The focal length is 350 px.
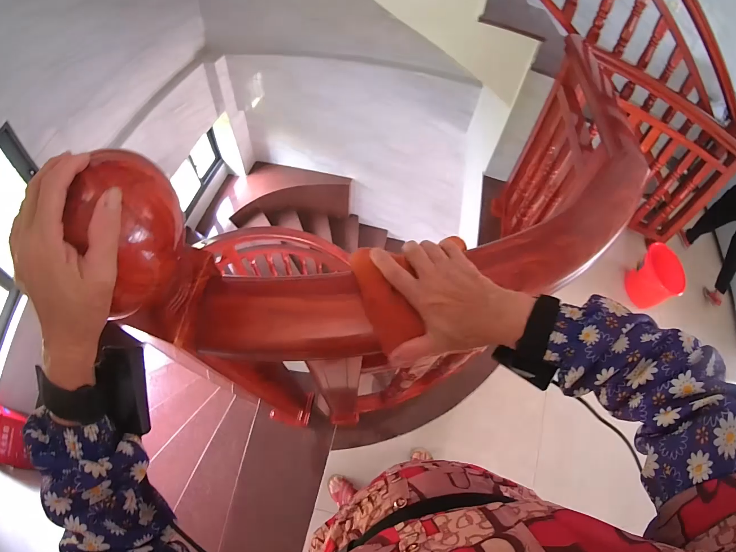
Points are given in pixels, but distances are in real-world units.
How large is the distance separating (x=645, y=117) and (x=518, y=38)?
75.0cm

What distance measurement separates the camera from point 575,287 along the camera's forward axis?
4.807ft

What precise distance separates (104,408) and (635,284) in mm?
2000

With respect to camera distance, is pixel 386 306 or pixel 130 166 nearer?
pixel 130 166

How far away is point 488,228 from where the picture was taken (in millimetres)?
1567

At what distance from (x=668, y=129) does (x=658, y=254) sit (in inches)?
25.25

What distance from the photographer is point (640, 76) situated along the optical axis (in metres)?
0.946

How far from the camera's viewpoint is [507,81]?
1.261m

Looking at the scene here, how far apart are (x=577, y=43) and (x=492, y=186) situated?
0.908m

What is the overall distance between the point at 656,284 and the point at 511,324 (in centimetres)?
171.3

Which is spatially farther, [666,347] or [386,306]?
[386,306]

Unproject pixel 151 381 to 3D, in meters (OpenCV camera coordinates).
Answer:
(-1.334, 0.648, 1.776)

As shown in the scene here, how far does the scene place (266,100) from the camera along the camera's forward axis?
354.2 cm

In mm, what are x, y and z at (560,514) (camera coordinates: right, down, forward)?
(132, 165, 170)

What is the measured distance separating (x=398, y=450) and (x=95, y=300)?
3.876 feet

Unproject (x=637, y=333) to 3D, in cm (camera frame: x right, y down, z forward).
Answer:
(22.8, 4.9, 22.7)

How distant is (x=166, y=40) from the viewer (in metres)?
1.909

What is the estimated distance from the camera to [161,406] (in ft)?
5.161

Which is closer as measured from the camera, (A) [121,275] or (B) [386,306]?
(A) [121,275]

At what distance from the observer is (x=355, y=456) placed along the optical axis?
3.724 feet

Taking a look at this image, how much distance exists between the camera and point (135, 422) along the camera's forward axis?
0.204 meters
